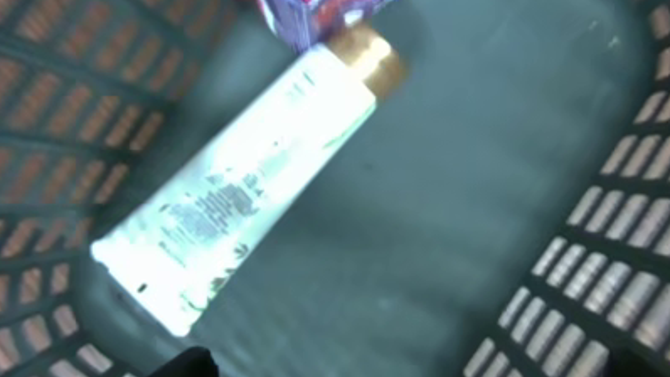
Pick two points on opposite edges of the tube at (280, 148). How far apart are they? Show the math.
True size ≈ 20.6 cm
Endpoints: (131, 297), (386, 43)
Apparent size = √((386 - 131)² + (297 - 43)²) = 360 px
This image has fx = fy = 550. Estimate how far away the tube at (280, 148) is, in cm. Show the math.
Distance from the camera = focal length · true size / apparent size = 550 · 20.6 / 360 = 31.5 cm
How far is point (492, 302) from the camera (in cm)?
33.8
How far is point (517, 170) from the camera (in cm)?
34.2
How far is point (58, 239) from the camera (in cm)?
30.1
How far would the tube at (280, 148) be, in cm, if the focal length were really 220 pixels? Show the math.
Distance from the camera = focal length · true size / apparent size = 220 · 20.6 / 360 = 12.6 cm
